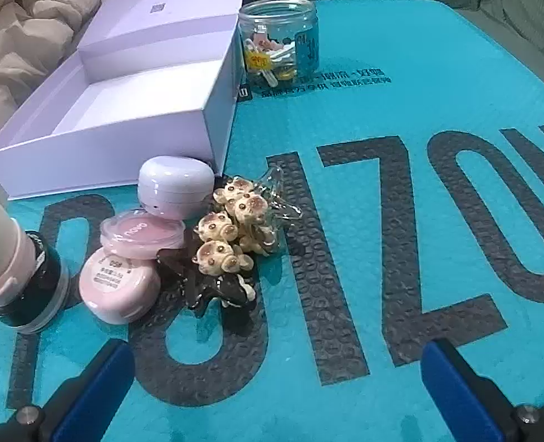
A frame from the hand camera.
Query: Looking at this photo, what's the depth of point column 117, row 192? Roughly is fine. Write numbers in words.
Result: twenty-five centimetres
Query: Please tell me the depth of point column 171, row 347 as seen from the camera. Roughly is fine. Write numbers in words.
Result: seventeen centimetres
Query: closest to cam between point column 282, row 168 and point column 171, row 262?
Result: point column 171, row 262
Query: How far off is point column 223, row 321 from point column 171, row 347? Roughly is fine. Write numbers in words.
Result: three centimetres
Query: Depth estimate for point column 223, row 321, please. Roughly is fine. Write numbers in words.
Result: eighteen centimetres
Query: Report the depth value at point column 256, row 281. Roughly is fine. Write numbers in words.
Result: twenty centimetres
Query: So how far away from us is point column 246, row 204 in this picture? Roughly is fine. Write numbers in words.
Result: eighteen centimetres
